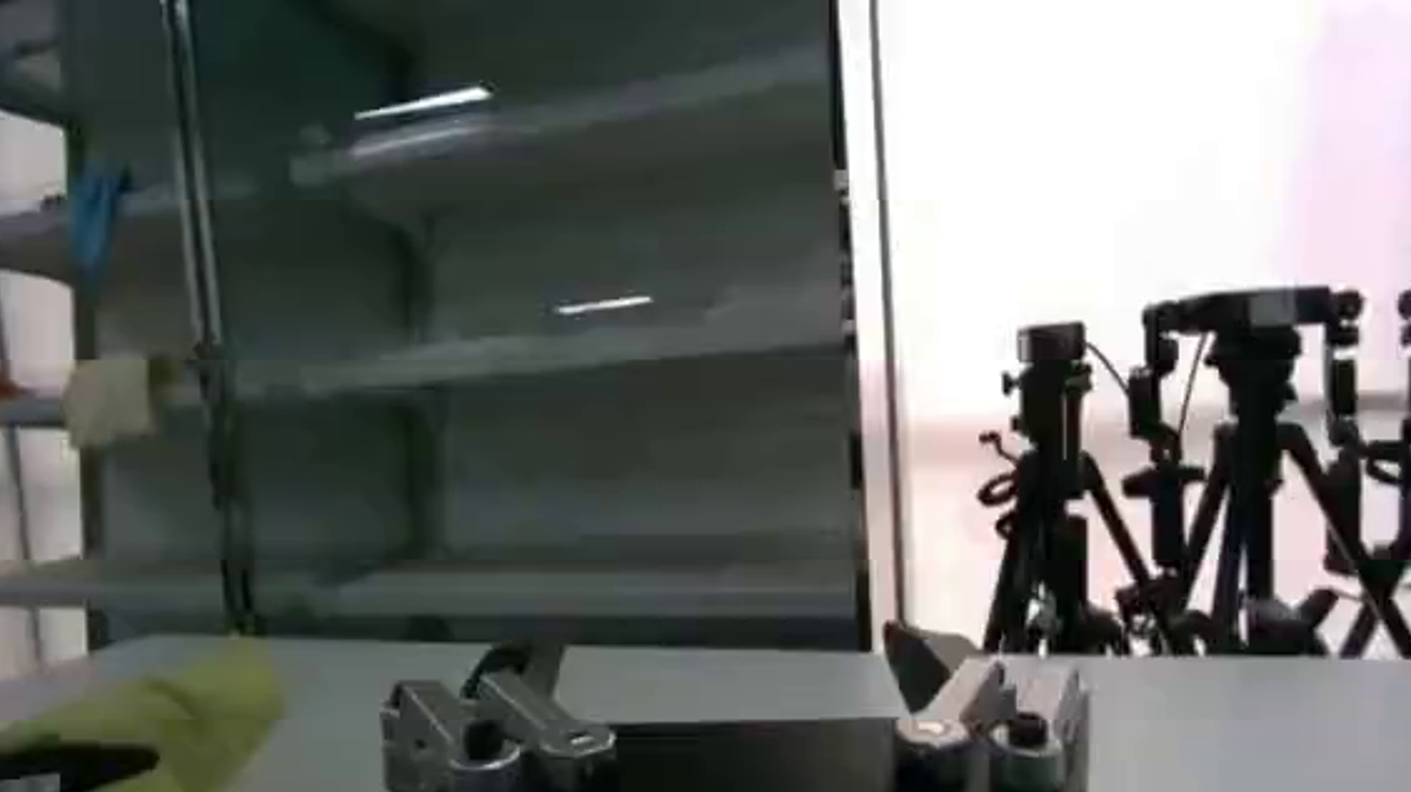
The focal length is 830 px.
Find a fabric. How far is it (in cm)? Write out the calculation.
Location: (108, 405)
Opposite edges: (102, 357), (114, 442)
Apparent span = √((114 - 102)² + (442 - 357)²) = 86 px
Physical span ≈ 15.1 cm
Distance from the camera = focal length × physical span / apparent span = 830 × 15.1 / 86 = 145.7 cm
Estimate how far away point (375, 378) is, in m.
1.287
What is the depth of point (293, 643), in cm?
81.7
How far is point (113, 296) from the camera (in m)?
1.908
